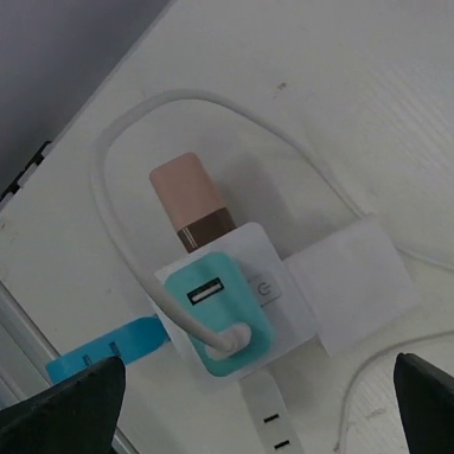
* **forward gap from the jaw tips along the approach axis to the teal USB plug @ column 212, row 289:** 4.1 cm.
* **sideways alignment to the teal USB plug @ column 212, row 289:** Left: 2.0 cm.
